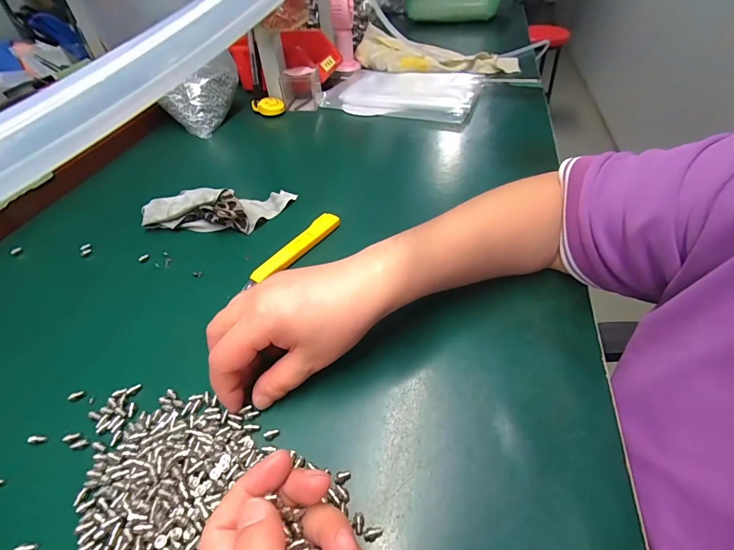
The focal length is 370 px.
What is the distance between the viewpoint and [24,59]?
0.747m

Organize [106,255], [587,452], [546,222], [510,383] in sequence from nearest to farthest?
[587,452]
[510,383]
[546,222]
[106,255]

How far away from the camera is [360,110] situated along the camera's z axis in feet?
2.028

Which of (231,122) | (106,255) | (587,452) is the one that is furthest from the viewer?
(231,122)

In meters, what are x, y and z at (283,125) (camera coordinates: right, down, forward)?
(-0.146, -0.261, 0.639)

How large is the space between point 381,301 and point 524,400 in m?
0.120

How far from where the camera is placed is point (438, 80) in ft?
2.108

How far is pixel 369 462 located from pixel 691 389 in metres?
0.188

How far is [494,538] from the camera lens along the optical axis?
0.196 m

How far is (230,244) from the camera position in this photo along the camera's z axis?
1.285 feet

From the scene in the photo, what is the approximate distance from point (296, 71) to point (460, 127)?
292 millimetres

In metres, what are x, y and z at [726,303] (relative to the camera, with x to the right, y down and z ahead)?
(0.192, 0.015, 0.195)

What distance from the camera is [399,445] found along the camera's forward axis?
0.766ft

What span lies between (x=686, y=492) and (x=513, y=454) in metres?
0.084

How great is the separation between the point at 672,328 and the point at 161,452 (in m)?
0.326

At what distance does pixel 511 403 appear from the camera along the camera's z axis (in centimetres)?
24.8

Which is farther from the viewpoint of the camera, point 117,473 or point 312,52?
point 312,52

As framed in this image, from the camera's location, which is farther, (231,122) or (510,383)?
(231,122)

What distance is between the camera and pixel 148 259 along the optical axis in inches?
14.82

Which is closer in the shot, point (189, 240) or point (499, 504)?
point (499, 504)

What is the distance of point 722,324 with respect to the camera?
0.641 ft

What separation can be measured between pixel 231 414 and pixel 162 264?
0.197 meters

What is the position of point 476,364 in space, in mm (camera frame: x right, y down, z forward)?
(81, 66, 270)
